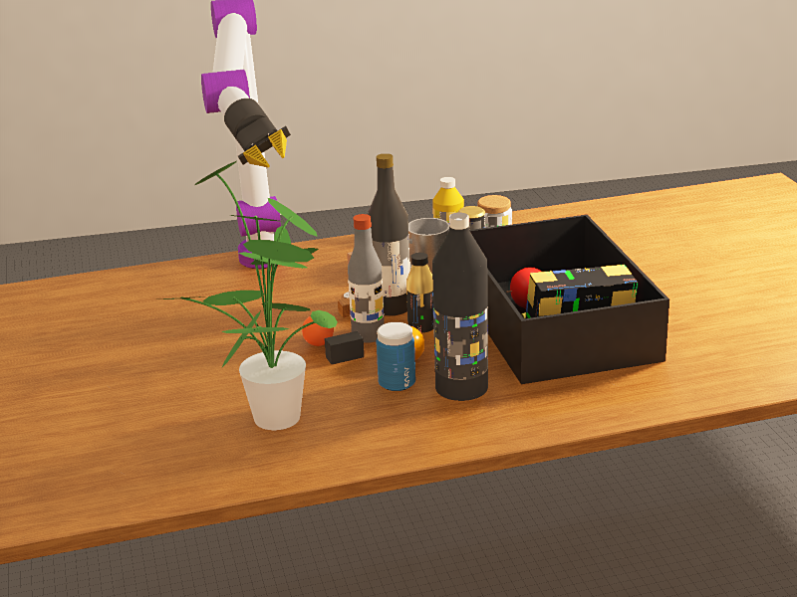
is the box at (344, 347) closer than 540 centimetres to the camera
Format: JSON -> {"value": true}
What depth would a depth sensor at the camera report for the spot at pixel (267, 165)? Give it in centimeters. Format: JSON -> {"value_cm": 223}
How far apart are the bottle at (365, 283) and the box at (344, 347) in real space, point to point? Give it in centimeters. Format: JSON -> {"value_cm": 12}
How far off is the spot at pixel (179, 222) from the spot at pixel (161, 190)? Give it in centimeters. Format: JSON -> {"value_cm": 14}
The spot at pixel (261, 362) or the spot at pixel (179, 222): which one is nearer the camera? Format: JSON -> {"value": "spot at pixel (261, 362)"}
